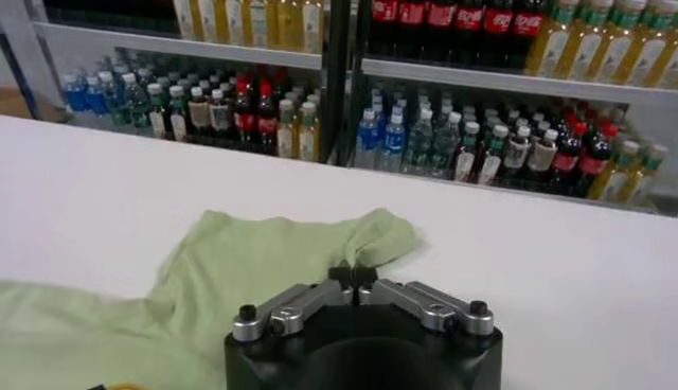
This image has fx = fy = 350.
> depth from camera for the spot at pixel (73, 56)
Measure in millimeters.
1113mm.
